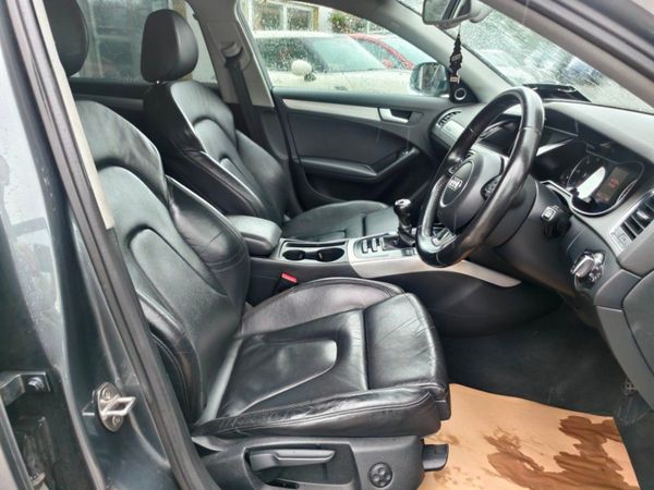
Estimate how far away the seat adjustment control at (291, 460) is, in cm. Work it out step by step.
Opposite edges: (248, 462), (335, 451)
Physical size ~ 16.2 cm
Size in pixels = sqrt((335 - 248)**2 + (462 - 451)**2) = 88 px
Focal length ~ 430 px
Depth = focal length * physical size / size in pixels = 430 * 16.2 / 88 = 79.2 cm
